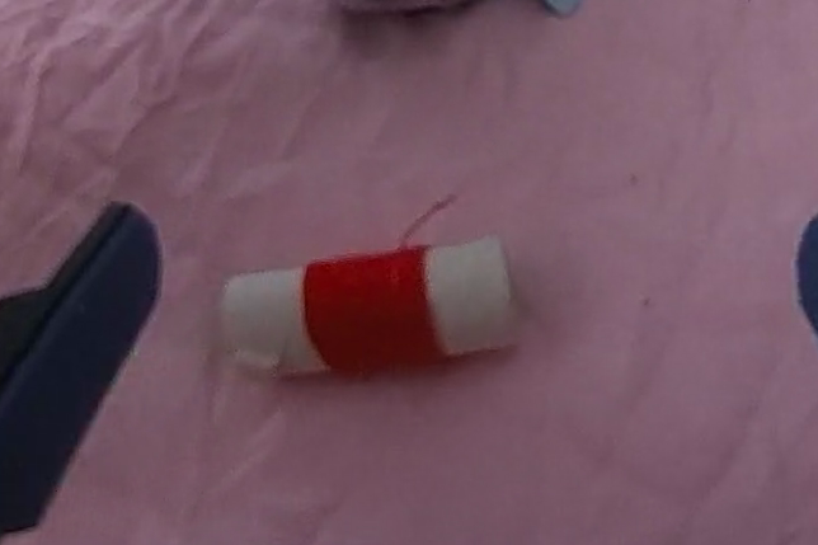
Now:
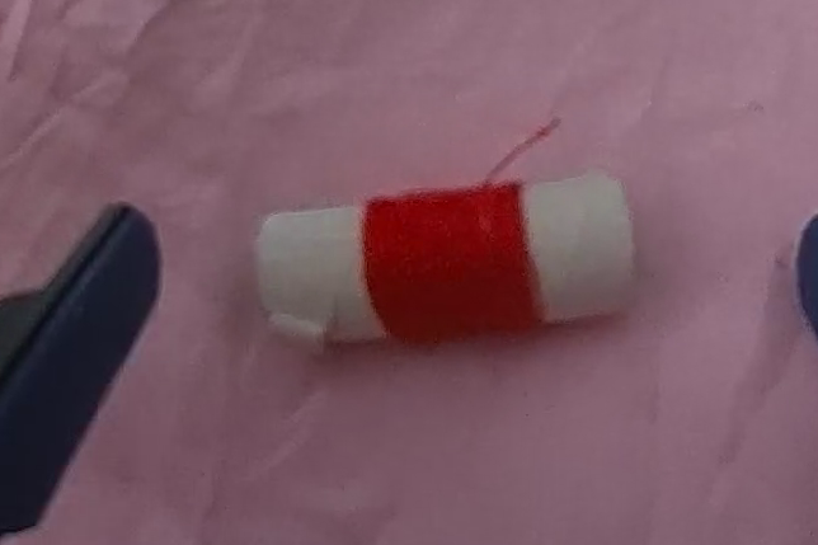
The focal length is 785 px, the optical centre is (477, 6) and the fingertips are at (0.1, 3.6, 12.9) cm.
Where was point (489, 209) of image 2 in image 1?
[399, 268]
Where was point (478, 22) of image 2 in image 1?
[399, 120]
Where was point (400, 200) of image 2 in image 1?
[332, 262]
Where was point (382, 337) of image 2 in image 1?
[323, 370]
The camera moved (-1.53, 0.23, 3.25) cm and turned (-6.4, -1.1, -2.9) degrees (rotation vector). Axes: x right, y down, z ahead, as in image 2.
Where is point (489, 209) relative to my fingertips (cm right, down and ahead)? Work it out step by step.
Match in image 1: (399, 268)
Lens distortion: small
Corrected for the turn = (399, 268) rotated by (6.4, 1.1, 2.9) degrees = (406, 170)
Parallax in x = 406 − 489 = -83 px
Pixels from centre = 406 − 477 = -71 px
Depth = (focal length × move right − pixels from centre × move ahead) / parallax = (785 × (-1.53) − (-71) × 3.25) / (-83) = (-1201.05 − (-230.75)) / (-83) = -970.3 / (-83) = 11.7 cm
Right of the camera = (x − centre x) × depth / focal length = (489 − 477) × 11.7 / 785 = 0.2 cm
Down from the camera = (y − centre y) × depth / focal length = (209 − 6) × 11.7 / 785 = 3.0 cm
From the fingertips = (right, down, depth) − fingertips = (0.2, 3.0, 11.7) − (0.1, 3.6, 12.9) = (0.1, -0.6, -1.2) cm
If I closed now, would that point be between the fingertips? yes
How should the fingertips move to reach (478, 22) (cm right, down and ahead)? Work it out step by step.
Match in image 1: (399, 120)
Lens distortion: small
Corrected for the turn = (399, 120) rotated by (6.4, 1.1, 2.9) degrees = (411, 28)
Parallax in x = 411 − 478 = -67 px
Pixels from centre = 411 − 477 = -66 px
Depth = (focal length × move right − pixels from centre × move ahead) / parallax = (785 × (-1.53) − (-66) × 3.25) / (-67) = (-1201.05 − (-214.5)) / (-67) = -986.55 / (-67) = 14.7 cm
Right of the camera = (x − centre x) × depth / focal length = (478 − 477) × 14.7 / 785 = 0.0 cm
Down from the camera = (y − centre y) × depth / focal length = (22 − 6) × 14.7 / 785 = 0.3 cm
From the fingertips = (right, down, depth) − fingertips = (0.0, 0.3, 14.7) − (0.1, 3.6, 12.9) = (-0.1, -3.3, 1.8) cm
If I closed now, would that point be between the fingertips? no
